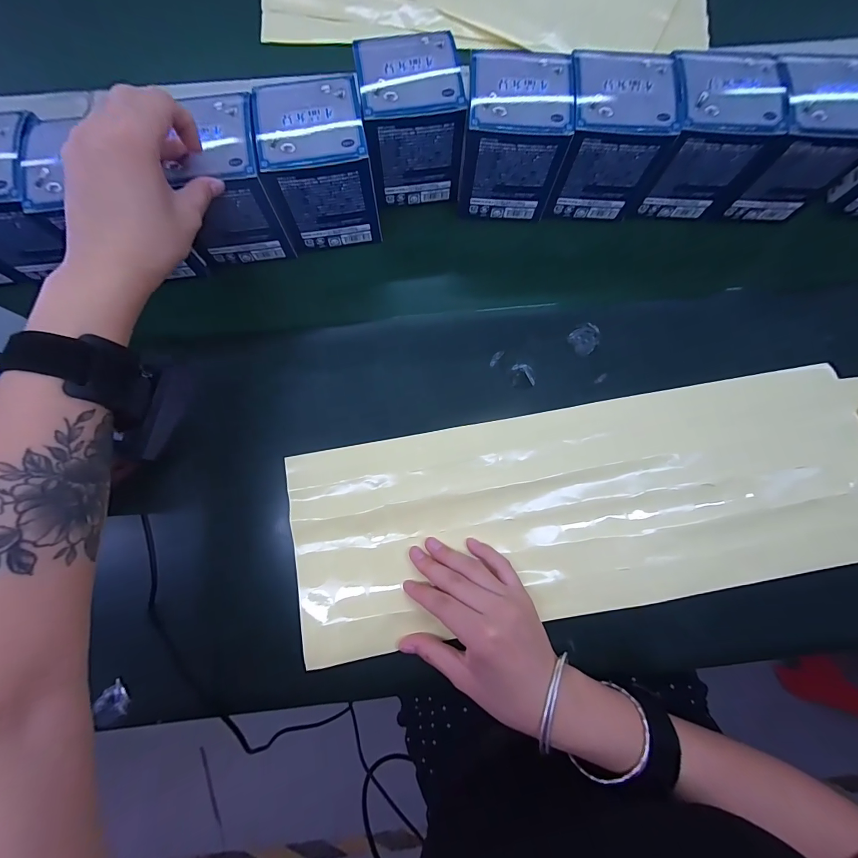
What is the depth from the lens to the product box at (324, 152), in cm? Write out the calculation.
Edge pixels: (301, 79), (330, 248)
Actual span across the line of sight ≈ 14.7 cm
Apparent span = √((330 - 301)² + (248 - 79)²) = 171 px
Focal length ≈ 380 px
Depth = focal length × actual span / apparent span = 380 × 14.7 / 171 = 32.7 cm
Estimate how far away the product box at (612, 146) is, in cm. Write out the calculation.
Edge pixels: (631, 53), (601, 221)
Actual span across the line of sight ≈ 14.9 cm
Apparent span = √((631 - 601)² + (221 - 53)²) = 171 px
Depth = focal length × actual span / apparent span = 380 × 14.9 / 171 = 33.1 cm
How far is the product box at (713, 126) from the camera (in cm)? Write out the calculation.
Edge pixels: (704, 51), (704, 217)
Actual span across the line of sight ≈ 14.5 cm
Apparent span = 217 - 51 = 166 px
Depth = focal length × actual span / apparent span = 380 × 14.5 / 166 = 33.2 cm
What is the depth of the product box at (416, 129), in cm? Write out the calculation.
Edge pixels: (404, 36), (428, 203)
Actual span across the line of sight ≈ 14.9 cm
Apparent span = √((428 - 404)² + (203 - 36)²) = 169 px
Depth = focal length × actual span / apparent span = 380 × 14.9 / 169 = 33.5 cm
